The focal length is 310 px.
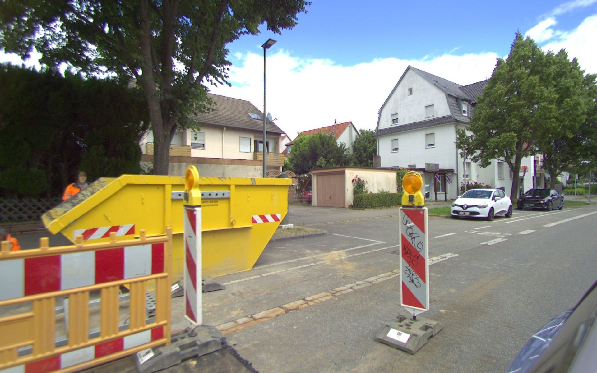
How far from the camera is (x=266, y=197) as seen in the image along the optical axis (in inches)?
539

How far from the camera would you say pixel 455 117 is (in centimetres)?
2914

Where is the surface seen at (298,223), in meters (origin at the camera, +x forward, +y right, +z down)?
(12.15, 0.16, 1.54)

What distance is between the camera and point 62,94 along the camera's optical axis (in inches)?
339

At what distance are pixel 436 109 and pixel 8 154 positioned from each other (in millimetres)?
32349

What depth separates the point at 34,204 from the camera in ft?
28.5

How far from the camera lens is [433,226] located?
11.5 metres

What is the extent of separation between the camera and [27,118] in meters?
8.20

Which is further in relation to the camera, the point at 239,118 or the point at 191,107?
the point at 239,118

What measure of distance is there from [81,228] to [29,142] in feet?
21.4

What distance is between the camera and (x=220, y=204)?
529 centimetres

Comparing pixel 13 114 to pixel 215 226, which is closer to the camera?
pixel 215 226

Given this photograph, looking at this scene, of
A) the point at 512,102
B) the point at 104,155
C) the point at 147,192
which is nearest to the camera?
the point at 147,192

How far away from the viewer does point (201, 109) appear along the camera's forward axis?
744cm

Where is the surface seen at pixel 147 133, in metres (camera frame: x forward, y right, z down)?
(22.19, -10.59, -3.40)

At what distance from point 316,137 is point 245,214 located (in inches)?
1163

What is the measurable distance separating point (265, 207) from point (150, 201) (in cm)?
926

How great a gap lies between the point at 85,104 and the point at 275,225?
685 centimetres

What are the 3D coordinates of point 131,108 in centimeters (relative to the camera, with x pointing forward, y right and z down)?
(970, -512, -224)

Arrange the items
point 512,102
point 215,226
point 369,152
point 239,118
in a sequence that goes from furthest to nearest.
point 369,152 → point 239,118 → point 512,102 → point 215,226

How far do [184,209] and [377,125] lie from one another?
34723mm

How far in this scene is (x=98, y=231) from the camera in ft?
13.5

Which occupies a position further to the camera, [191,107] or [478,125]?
[478,125]
